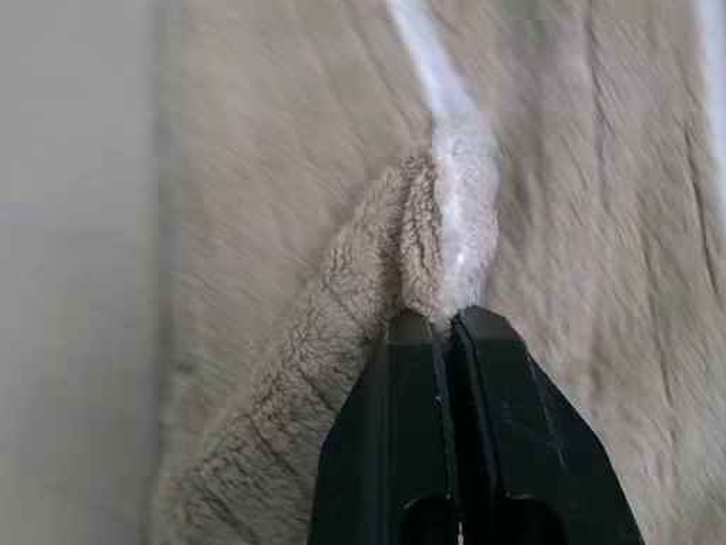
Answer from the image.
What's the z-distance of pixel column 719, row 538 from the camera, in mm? 95 millimetres.
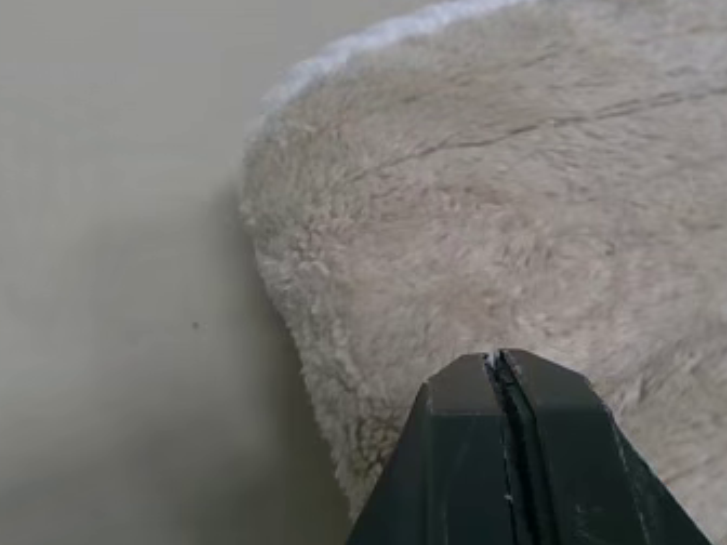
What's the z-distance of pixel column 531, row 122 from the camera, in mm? 135 millimetres.
